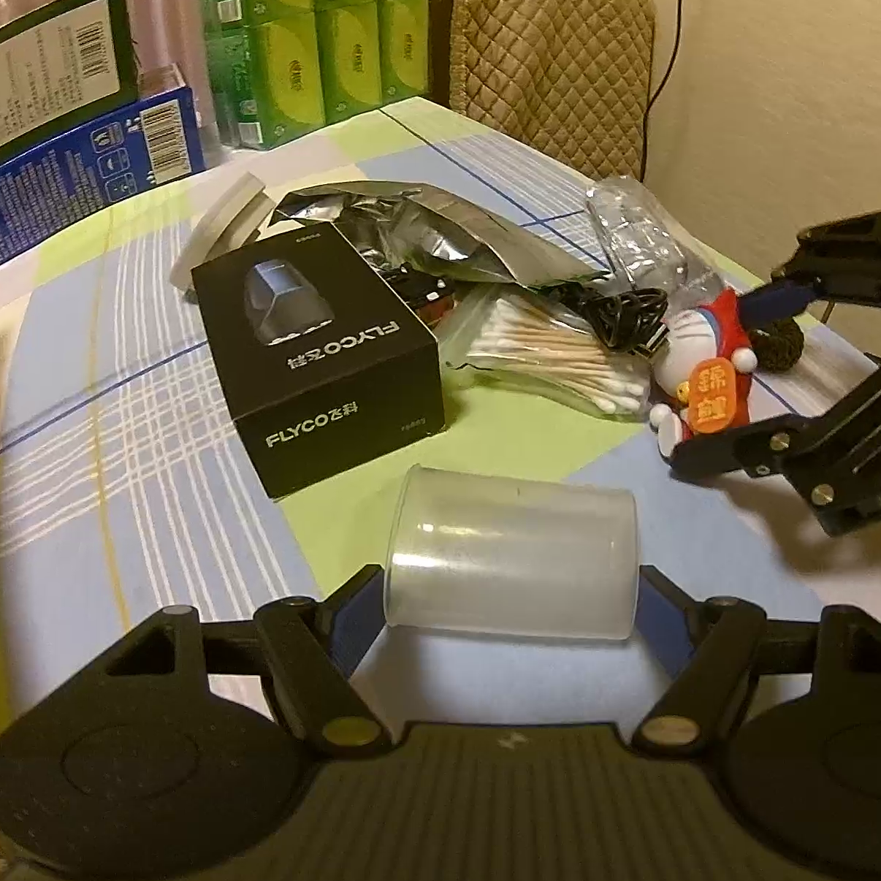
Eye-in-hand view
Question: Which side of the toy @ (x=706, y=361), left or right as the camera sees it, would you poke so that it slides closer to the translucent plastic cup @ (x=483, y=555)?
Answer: Right

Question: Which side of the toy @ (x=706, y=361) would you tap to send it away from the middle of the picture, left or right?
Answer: Left

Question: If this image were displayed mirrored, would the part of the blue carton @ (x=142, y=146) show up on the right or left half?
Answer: Right

